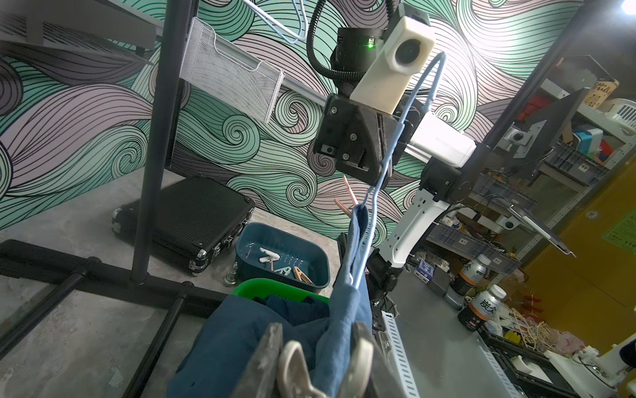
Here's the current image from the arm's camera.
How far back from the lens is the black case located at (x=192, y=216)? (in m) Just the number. 0.534
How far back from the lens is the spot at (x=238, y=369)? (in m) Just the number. 0.251
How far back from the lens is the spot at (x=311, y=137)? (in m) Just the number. 0.798
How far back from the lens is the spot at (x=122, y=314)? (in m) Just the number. 0.375
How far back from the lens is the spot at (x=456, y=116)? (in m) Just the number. 0.769
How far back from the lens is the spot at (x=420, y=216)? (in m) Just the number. 0.537
